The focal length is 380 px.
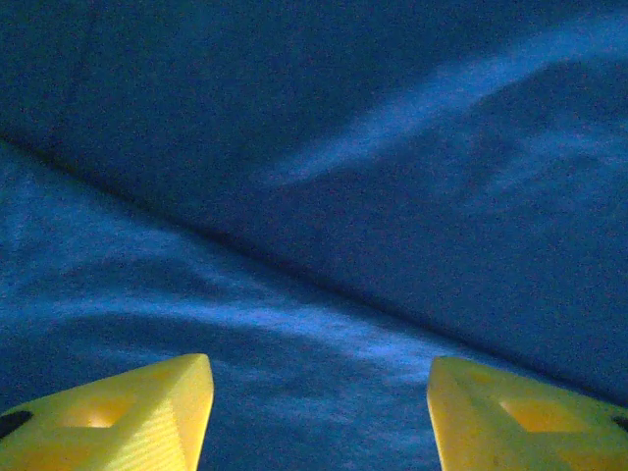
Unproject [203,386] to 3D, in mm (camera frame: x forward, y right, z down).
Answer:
(90, -26, 36)

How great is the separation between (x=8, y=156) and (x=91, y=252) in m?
0.04

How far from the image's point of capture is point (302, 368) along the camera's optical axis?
0.476 ft

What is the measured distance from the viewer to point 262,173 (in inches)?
5.06

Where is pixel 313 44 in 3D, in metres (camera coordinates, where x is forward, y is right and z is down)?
(0.123, 0.000, -0.061)

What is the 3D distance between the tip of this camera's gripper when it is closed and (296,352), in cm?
5.2

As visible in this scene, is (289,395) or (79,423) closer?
(79,423)

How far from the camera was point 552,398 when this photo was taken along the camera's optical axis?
0.07 m

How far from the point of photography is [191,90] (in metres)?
0.12

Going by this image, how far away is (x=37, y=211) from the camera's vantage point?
123 millimetres

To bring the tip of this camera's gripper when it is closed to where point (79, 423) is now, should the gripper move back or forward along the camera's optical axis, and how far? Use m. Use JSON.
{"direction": "back", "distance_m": 0.026}

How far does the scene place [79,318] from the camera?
0.431 ft

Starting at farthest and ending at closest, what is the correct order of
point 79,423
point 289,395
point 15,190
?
point 289,395
point 15,190
point 79,423

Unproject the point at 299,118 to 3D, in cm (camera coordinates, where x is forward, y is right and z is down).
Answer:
(12.7, -0.5, -3.9)

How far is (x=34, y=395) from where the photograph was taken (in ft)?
0.44

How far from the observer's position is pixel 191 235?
13.0cm

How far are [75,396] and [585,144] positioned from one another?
0.571 ft

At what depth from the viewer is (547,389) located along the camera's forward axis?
0.07 metres

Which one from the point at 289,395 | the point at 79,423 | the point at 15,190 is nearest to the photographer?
the point at 79,423

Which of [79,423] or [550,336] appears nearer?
[79,423]

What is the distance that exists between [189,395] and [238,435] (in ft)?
0.26

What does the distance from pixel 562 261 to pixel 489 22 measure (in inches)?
3.70

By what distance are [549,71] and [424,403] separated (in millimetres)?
134

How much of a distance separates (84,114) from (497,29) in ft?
0.45

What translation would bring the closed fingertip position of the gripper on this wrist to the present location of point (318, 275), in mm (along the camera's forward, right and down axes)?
(45, 0, -20)

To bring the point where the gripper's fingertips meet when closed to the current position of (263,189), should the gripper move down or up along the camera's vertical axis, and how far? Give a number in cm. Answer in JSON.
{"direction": "up", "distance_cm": 5.0}

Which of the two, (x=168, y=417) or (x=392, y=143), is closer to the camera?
(x=168, y=417)
